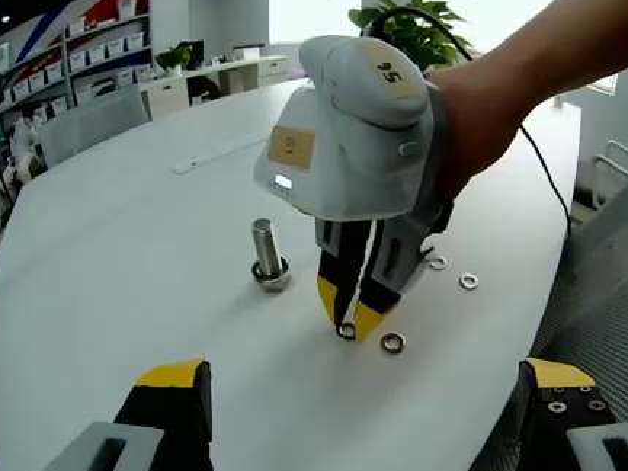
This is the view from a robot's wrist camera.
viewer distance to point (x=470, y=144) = 14.1 cm
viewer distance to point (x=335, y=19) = 287.6 cm
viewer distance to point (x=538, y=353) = 20.6 cm
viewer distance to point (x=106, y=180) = 53.8 cm
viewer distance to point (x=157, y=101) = 203.1 cm
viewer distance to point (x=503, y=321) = 22.4 cm
